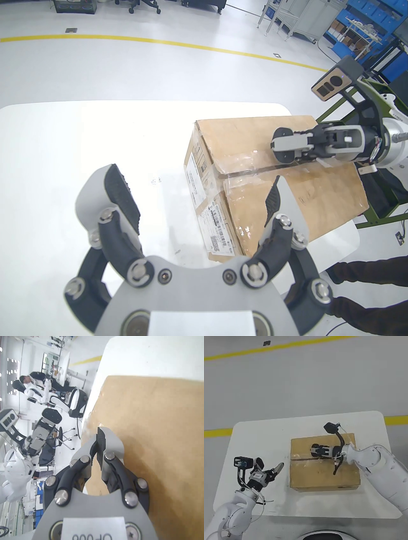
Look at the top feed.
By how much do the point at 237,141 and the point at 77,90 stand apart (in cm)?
155.7

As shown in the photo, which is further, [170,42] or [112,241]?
[170,42]

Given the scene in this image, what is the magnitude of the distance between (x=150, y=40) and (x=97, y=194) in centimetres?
237.0

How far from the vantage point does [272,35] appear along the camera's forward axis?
2.835 metres

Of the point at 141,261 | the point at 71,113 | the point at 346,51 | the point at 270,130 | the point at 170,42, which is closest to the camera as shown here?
the point at 141,261

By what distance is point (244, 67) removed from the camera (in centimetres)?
199.2

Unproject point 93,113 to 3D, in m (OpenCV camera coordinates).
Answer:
(-0.295, -0.160, 0.415)

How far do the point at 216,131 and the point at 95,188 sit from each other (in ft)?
0.698

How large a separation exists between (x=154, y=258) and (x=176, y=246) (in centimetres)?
28.5

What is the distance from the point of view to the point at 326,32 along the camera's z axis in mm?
3625

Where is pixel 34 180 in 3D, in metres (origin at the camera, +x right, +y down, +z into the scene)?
(-0.357, 0.022, 0.308)

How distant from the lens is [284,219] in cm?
8.1

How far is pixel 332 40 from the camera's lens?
367.4 cm

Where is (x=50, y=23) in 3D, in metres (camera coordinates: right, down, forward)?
(-1.758, -1.740, 1.525)

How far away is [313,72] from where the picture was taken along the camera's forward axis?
2540 mm

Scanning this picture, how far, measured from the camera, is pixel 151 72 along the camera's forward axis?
1.522 metres

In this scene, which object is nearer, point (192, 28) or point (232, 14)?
point (192, 28)

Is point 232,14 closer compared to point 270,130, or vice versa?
point 270,130

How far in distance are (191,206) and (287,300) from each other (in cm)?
30.8

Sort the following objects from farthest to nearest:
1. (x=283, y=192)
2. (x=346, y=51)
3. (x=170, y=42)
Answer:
(x=346, y=51) > (x=170, y=42) > (x=283, y=192)

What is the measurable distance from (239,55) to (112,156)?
2494 mm

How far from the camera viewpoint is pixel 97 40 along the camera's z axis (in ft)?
5.102

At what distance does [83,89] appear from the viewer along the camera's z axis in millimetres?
1223
